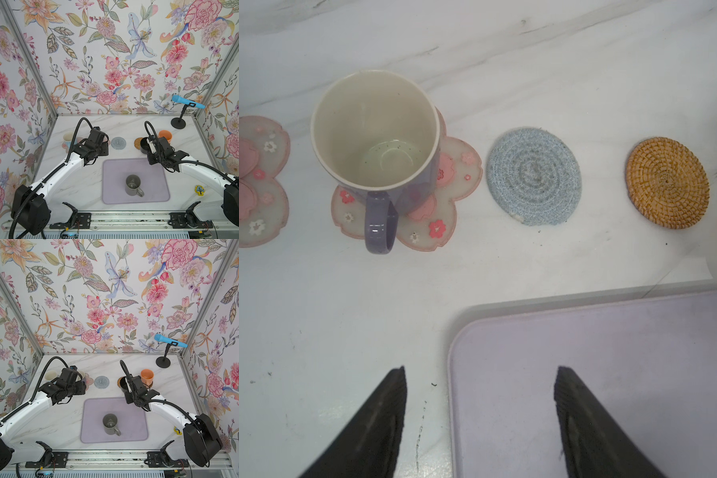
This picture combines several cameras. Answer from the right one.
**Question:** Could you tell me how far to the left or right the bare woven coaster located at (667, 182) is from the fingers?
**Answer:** 220 millimetres right to line up with the bare woven coaster located at (667, 182).

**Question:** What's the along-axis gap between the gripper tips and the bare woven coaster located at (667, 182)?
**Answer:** Estimated 247 millimetres.

